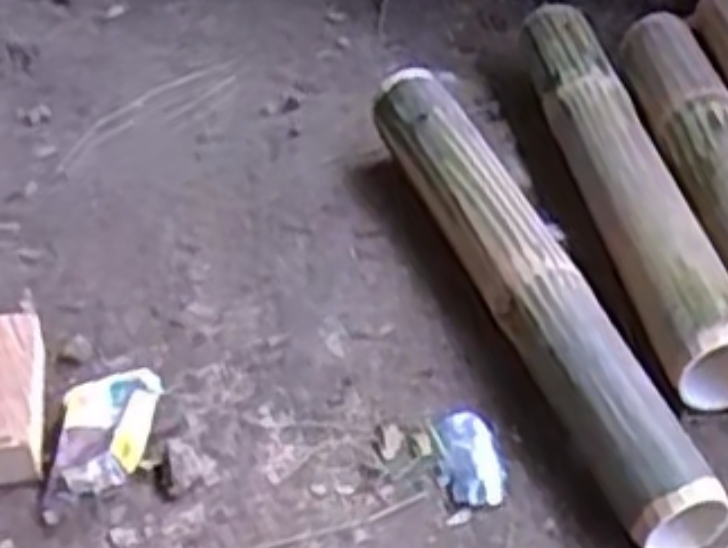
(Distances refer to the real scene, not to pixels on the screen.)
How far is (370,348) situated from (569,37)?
40.4cm

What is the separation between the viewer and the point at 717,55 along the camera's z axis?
123.8cm

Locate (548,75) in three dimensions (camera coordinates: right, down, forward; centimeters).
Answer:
(16.9, -18.2, 125.6)

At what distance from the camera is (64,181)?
1.265m

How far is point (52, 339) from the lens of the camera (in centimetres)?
110.2

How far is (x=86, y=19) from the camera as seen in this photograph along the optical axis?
1.584m

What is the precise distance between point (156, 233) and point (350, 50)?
14.38 inches

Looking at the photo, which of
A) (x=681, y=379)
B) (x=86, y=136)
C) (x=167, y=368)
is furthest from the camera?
(x=86, y=136)

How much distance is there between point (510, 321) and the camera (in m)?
1.000

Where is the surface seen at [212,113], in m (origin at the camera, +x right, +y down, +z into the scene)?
(-0.145, -0.154, 1.350)

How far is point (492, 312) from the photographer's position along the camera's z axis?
39.81 inches

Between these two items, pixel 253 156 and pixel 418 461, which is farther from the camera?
pixel 253 156

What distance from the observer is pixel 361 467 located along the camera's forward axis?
3.193ft

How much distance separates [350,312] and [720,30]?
45.6 centimetres

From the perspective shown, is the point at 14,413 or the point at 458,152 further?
the point at 458,152

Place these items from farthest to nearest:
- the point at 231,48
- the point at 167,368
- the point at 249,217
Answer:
the point at 231,48 → the point at 249,217 → the point at 167,368

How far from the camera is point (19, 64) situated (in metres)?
1.477

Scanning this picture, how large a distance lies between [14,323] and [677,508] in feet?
1.682

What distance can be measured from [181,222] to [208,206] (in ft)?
0.098

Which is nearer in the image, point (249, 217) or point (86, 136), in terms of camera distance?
point (249, 217)

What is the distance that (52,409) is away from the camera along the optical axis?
1032 millimetres

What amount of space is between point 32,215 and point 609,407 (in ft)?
1.886

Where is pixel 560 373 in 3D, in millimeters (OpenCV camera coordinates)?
(135, 68, 939)
